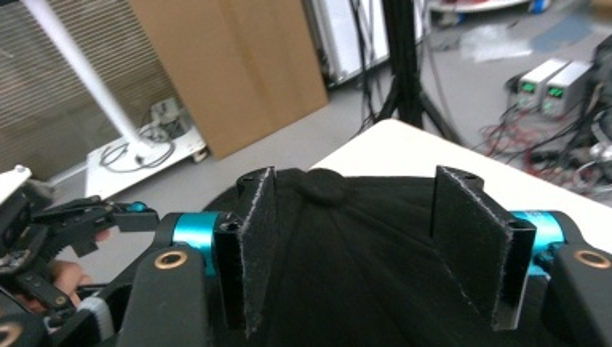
| the spot at x=556, y=191 depth (from camera) | 0.41m. |
| the spot at x=608, y=125 camera distance | 1.23m. |
| the spot at x=459, y=42 distance from viewpoint | 2.23m. |
| distance camera to the spot at x=205, y=138 | 1.81m. |
| the spot at x=595, y=192 camera range | 1.11m. |
